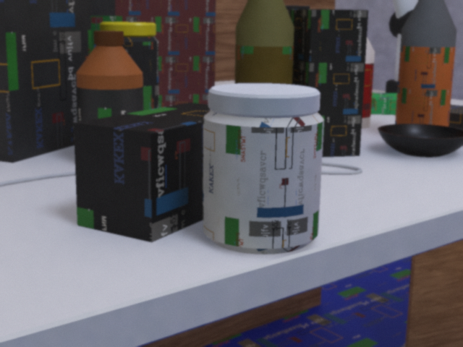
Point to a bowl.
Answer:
(422, 144)

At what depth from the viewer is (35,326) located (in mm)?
354

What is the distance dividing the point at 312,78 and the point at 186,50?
0.308 meters

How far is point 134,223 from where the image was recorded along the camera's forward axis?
1.604 feet

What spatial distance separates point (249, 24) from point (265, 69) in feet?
0.168

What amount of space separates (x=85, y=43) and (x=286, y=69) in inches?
9.70

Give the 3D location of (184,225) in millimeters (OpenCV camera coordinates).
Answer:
(-35, 39, 516)

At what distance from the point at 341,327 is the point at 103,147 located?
2.052 meters

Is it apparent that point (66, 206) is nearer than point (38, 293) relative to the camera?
No

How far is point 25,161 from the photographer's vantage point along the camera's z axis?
735mm

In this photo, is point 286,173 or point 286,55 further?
point 286,55

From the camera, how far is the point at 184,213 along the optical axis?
0.514m

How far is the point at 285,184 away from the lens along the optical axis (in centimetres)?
45.1

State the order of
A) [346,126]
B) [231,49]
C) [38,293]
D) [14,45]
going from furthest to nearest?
[231,49]
[346,126]
[14,45]
[38,293]

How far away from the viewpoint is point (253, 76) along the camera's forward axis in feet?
2.454

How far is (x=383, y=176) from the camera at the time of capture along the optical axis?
0.696 meters

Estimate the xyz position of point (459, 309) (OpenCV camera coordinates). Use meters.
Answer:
(0.674, 0.402, 2.057)

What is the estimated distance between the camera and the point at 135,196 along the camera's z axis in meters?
0.484
